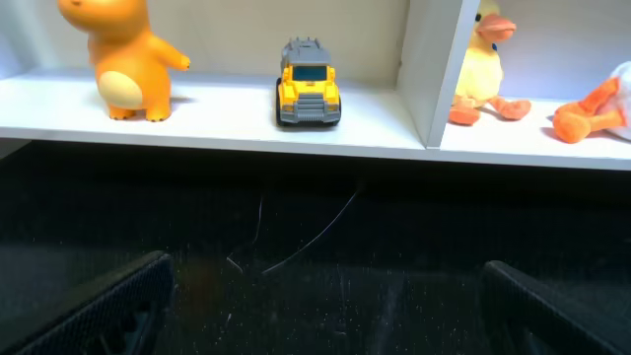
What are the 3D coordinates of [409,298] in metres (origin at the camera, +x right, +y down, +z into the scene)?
(0.083, 0.098, 0.260)

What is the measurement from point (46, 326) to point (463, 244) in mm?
324

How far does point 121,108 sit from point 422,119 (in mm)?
295

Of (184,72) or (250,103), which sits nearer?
(250,103)

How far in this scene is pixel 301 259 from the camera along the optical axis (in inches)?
11.52

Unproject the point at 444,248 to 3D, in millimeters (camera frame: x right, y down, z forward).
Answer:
(131, 67, 308)

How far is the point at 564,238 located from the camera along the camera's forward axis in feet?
1.05

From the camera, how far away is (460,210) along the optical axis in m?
0.35

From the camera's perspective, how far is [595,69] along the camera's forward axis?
370 millimetres

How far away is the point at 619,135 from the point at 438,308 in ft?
0.81

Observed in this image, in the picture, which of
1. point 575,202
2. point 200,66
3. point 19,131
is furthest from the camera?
point 200,66

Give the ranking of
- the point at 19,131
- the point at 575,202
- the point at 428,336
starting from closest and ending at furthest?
the point at 428,336 → the point at 19,131 → the point at 575,202

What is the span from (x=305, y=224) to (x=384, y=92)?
0.20 m

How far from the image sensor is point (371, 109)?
1.182 ft

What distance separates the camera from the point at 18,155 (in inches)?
17.02

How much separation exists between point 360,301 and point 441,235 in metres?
0.12

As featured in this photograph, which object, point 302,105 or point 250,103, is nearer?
point 302,105

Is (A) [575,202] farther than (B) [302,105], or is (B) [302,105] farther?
(A) [575,202]

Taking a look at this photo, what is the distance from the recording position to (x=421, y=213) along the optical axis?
350 mm

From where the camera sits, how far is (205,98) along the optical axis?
382mm

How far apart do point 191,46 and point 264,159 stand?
0.611ft

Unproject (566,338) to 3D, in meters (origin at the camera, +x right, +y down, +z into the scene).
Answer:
(0.052, 0.032, 0.064)

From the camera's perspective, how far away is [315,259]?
0.29 meters
